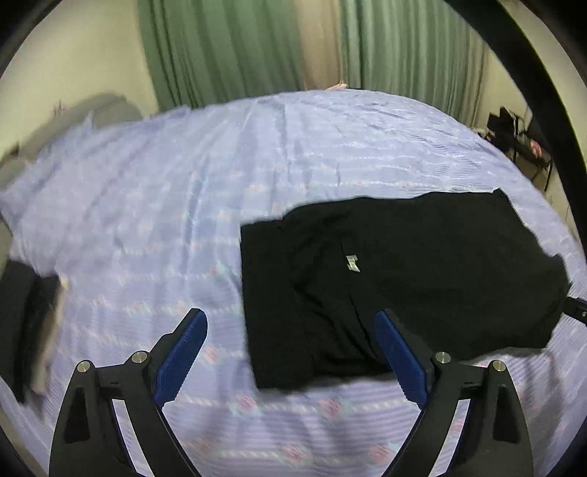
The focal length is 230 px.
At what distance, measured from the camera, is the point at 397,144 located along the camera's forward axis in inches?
15.56

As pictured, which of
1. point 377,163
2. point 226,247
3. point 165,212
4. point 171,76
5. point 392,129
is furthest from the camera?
point 171,76

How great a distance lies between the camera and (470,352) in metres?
0.131

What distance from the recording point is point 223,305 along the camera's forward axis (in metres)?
0.199

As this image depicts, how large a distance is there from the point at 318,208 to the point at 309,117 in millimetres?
398

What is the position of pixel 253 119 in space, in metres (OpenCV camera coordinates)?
(-0.098, -0.344, 0.523)

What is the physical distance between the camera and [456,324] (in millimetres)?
147

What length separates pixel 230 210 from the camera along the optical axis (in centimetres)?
28.3

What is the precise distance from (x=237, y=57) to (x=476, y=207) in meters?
2.089

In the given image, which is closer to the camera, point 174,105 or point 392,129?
point 392,129

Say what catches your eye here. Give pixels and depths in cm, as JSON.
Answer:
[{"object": "pants", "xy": [422, 264], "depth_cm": 18.0}]

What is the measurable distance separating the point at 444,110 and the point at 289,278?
8.401 feet

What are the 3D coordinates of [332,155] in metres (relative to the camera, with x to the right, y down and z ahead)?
(0.071, -0.161, 0.359)

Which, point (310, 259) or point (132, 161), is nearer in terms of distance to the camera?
point (310, 259)

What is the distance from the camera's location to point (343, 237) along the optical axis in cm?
20.4

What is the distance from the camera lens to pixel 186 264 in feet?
0.768

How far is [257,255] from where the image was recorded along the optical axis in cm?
20.0

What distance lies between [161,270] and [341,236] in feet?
0.662
